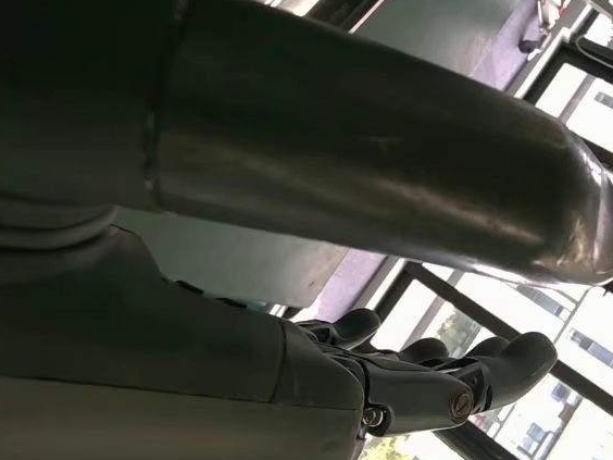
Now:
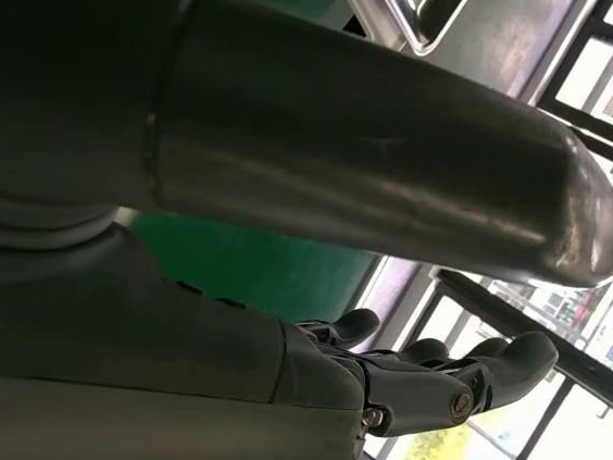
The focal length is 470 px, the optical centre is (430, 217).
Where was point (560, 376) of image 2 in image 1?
out of view
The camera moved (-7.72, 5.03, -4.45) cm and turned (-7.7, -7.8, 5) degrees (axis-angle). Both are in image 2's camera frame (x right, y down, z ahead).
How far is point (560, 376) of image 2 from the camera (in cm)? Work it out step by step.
In image 1: out of view, so can't triangulate
Depth by eye ≈ 247.8 cm
